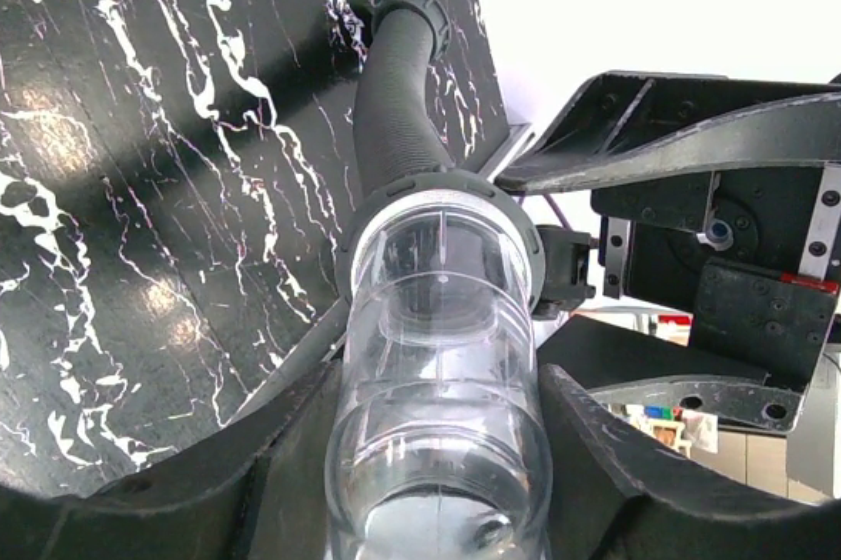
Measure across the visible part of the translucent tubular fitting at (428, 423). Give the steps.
Actual span ~ 4.1 cm
Endpoints: (335, 422), (540, 425)
Span in the image = sqrt((540 - 335)**2 + (425 - 422)**2) = 205 px
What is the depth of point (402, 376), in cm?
12.2
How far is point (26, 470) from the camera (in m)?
0.288
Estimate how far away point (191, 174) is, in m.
0.366
